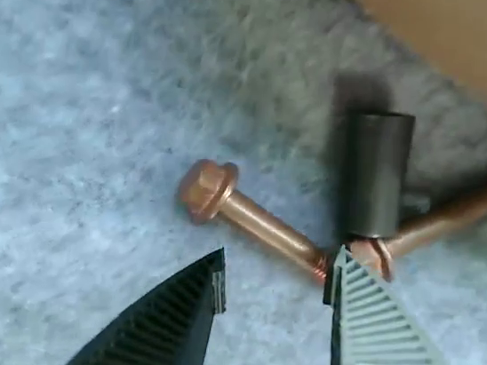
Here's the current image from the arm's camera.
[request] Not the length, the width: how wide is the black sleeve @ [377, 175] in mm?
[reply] 17
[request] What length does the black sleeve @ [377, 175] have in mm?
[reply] 36
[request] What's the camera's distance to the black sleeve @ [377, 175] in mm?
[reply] 110
